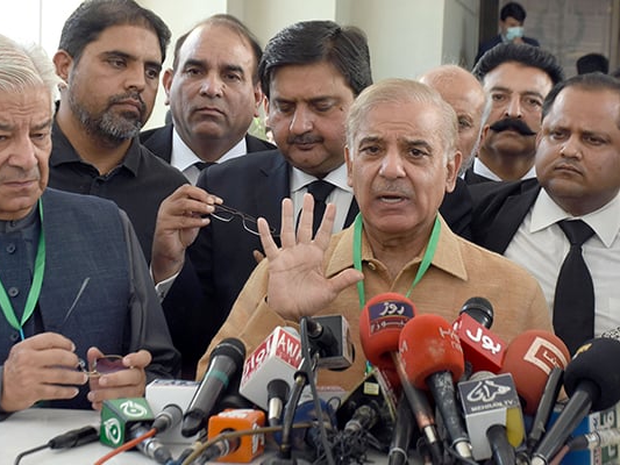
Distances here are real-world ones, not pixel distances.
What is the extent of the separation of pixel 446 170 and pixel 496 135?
174cm

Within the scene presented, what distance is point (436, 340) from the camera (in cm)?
178

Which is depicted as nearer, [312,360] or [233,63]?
[312,360]

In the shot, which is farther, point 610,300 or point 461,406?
point 610,300

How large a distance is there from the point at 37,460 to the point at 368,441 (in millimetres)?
612

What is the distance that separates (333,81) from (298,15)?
5.80 metres

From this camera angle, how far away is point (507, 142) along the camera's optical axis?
444 cm

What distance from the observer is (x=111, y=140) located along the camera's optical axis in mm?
3620

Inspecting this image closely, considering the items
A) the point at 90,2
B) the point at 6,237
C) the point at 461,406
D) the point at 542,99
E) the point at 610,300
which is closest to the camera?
the point at 461,406

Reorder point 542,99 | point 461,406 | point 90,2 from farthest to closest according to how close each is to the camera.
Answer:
point 542,99, point 90,2, point 461,406

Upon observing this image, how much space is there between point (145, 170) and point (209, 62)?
2.50 feet

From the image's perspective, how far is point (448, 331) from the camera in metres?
1.80

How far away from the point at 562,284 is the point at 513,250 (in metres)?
0.22

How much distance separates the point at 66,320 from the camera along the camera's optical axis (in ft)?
8.71

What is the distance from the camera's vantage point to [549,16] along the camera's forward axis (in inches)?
433

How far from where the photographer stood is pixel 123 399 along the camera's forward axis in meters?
2.12

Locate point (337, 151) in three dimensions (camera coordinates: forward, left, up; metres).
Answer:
(3.37, -0.09, 0.25)

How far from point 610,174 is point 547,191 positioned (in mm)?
197

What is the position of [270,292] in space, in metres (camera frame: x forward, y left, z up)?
(2.44, 0.09, -0.14)

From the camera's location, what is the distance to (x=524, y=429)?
71.3 inches

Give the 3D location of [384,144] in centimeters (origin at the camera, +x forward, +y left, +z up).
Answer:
(273, -19, 22)

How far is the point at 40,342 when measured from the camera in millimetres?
2331

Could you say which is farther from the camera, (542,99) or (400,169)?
(542,99)
